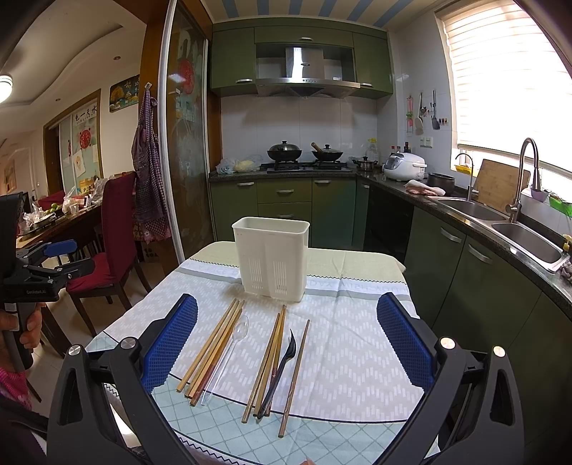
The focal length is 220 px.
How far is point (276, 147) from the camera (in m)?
1.901
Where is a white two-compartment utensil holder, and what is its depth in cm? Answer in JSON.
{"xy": [271, 246], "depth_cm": 40.4}
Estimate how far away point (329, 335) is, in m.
0.355
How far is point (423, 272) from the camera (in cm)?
92.9
